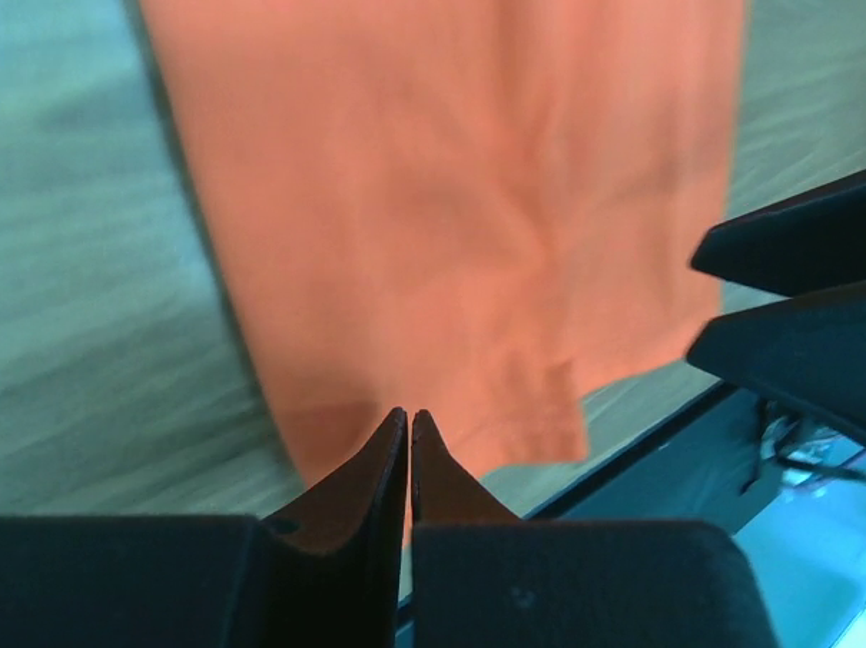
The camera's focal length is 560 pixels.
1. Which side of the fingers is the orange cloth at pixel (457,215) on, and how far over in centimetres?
1.4 centimetres to the right, roughly.
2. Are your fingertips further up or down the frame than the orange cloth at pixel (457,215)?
In the frame, the fingertips appear further down.
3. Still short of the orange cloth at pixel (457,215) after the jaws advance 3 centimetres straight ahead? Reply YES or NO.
YES.
